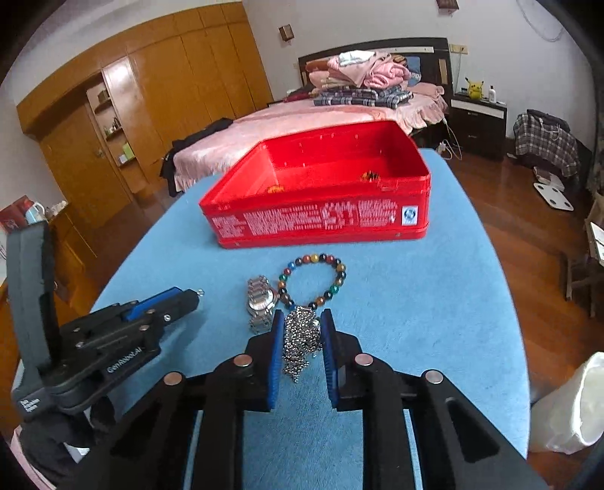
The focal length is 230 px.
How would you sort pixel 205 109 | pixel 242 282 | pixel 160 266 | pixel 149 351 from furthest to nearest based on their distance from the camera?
pixel 205 109 > pixel 160 266 > pixel 242 282 > pixel 149 351

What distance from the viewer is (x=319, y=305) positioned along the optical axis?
0.611 ft

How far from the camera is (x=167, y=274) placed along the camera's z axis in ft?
0.903

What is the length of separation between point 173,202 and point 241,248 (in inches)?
93.01

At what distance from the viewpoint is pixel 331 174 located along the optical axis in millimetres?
356

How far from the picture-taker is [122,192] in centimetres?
252.6

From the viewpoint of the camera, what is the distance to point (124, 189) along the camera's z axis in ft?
8.282

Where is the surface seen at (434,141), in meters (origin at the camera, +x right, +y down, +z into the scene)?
(1.014, -0.891, 1.405)

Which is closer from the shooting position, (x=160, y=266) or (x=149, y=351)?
(x=149, y=351)

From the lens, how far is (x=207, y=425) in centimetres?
4.3

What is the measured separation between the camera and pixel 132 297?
0.262 m

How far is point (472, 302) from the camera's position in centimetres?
14.7

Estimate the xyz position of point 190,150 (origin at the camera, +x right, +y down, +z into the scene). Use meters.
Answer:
(-0.740, -0.710, 1.292)

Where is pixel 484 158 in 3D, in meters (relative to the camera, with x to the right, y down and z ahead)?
(1.449, -0.788, 1.288)

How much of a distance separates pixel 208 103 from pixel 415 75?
2.631 m

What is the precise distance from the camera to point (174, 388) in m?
0.055

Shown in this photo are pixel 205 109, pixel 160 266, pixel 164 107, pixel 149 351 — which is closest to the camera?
pixel 149 351

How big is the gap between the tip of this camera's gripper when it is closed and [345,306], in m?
0.062

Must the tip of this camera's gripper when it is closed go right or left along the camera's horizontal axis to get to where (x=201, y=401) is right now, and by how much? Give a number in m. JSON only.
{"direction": "left", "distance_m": 0.033}

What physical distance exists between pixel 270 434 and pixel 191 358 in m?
0.100

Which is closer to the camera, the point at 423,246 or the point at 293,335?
the point at 293,335

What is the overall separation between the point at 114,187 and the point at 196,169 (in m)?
2.528

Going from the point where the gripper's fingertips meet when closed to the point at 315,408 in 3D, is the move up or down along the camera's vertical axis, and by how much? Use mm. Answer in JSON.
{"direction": "down", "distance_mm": 62}

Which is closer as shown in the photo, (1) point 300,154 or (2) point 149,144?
(1) point 300,154

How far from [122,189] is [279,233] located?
3.553 m

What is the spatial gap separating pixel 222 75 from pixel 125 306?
3.635m

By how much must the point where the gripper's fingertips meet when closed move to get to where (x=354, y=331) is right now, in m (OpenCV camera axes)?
(0.037, 0.018, 0.033)
